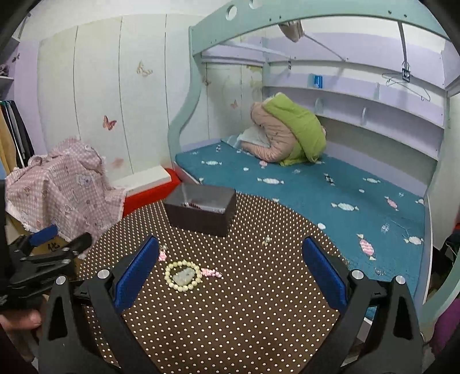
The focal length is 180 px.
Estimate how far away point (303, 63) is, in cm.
132.9
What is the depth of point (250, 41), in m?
1.45
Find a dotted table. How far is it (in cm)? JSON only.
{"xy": [230, 316], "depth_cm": 22.0}
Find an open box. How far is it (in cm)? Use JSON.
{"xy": [200, 211], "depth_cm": 34.6}
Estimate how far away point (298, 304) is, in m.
0.22
